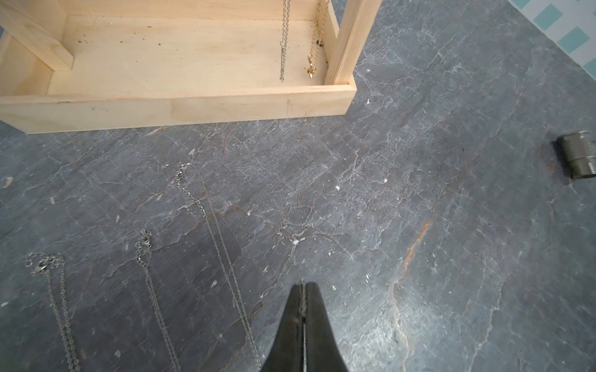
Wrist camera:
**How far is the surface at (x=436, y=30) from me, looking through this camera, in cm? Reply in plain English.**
The surface at (x=436, y=30) sits 31.6 centimetres from the camera.

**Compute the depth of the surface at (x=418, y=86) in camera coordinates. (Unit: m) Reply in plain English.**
The surface at (x=418, y=86) has a depth from the camera of 0.270 metres.

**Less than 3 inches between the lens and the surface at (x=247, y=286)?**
no

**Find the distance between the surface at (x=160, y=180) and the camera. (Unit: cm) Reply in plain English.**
Relative to the camera, the surface at (x=160, y=180) sits at a depth of 18.7 centimetres.

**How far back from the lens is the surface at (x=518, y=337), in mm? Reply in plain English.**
The depth of the surface at (x=518, y=337) is 181 millimetres.

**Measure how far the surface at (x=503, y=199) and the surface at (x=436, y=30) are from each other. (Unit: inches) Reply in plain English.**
A straight line from the surface at (x=503, y=199) to the surface at (x=436, y=30) would be 9.8 inches long.

